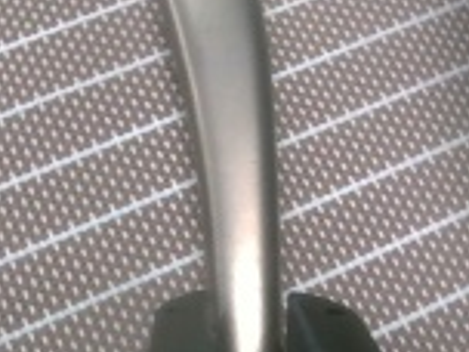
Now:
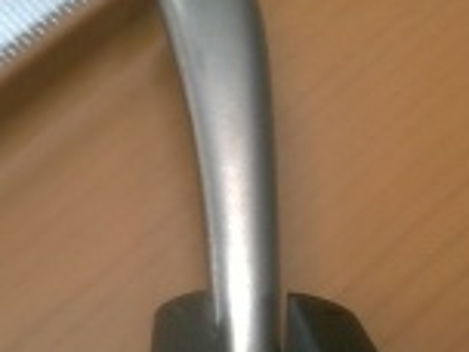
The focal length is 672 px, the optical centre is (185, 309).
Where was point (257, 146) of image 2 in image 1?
moved
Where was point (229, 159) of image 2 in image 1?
moved
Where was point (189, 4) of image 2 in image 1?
moved
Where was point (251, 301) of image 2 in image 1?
moved
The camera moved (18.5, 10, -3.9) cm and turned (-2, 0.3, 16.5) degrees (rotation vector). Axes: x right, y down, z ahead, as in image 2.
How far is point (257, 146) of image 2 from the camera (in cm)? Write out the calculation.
In image 1: it moved, so can't triangulate
Depth by eye ~ 10.0 cm
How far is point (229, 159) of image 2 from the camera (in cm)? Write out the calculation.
In image 1: it moved, so can't triangulate
Depth by eye ~ 10.0 cm
